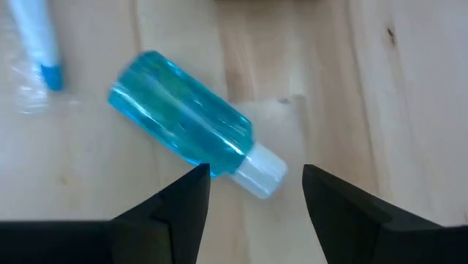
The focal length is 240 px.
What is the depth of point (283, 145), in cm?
13.3
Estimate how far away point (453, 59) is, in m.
0.14
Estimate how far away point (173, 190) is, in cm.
7.9
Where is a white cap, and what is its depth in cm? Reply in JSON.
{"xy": [259, 171], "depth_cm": 11.8}
